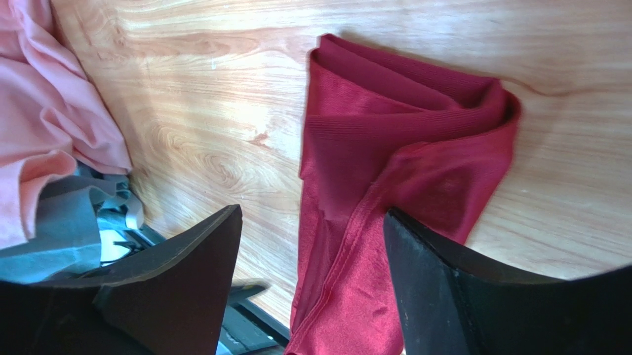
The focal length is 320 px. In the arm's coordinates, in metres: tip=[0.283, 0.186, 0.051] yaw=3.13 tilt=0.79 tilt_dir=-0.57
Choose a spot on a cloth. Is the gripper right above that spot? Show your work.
Cloth: pixel (411, 121)
Going straight down, the gripper lands at: (326, 202)
Gap right in the image ≈ 0.036 m
Gap up in the image ≈ 0.048 m
Image right, in the arm's axes = (cos(yaw), sin(yaw)) = (cos(3.13), sin(3.13)) = (-1.000, 0.012)
Image up, in the arm's axes = (-sin(yaw), cos(yaw)) = (-0.012, -1.000)
Move = gap right × image right + gap up × image up = 0.036 × (-1.000, 0.012) + 0.048 × (-0.012, -1.000) = (-0.037, -0.048) m
New position = tip + move = (0.283, 0.186) + (-0.037, -0.048) = (0.246, 0.138) m
Length of the move = √((-0.037)² + (-0.048)²) = 0.061 m
Lined up (within 0.02 m)? 0.061 ≥ 0.02, so no
